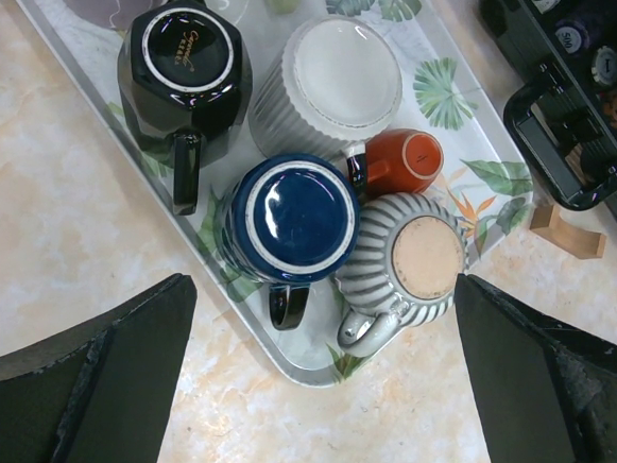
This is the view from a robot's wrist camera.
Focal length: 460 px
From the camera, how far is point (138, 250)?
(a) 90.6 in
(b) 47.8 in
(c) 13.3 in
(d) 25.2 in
(c) 13.3 in
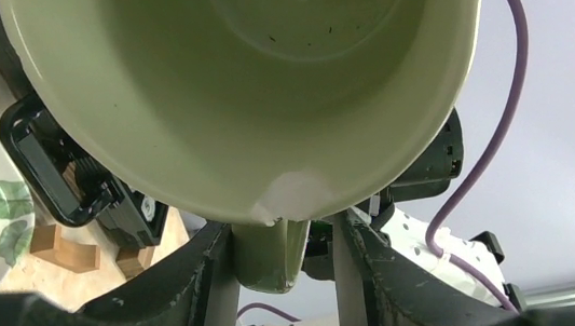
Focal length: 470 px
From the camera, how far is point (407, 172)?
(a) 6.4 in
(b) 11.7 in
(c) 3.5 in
(b) 11.7 in
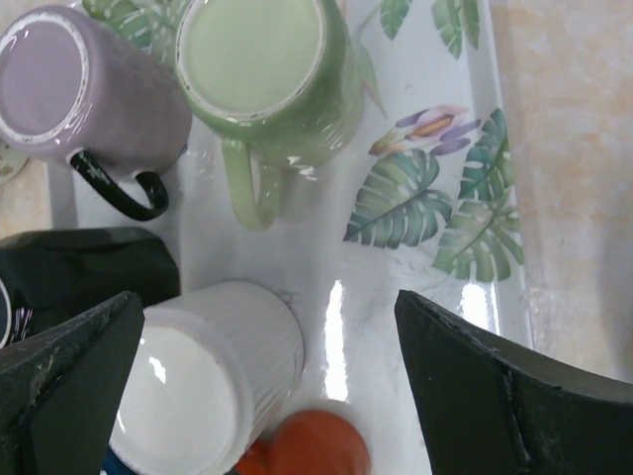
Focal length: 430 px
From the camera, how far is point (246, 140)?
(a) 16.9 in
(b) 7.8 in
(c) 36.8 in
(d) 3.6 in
(b) 7.8 in
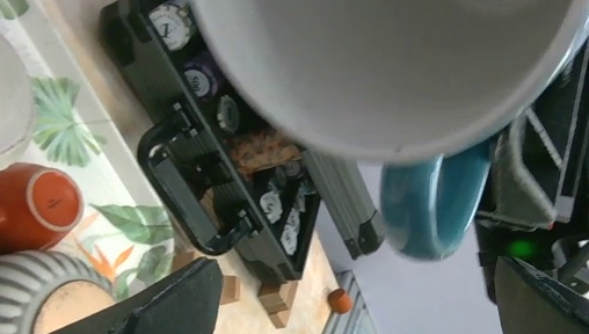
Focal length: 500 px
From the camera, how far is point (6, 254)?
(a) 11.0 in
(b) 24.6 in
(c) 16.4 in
(a) 11.0 in
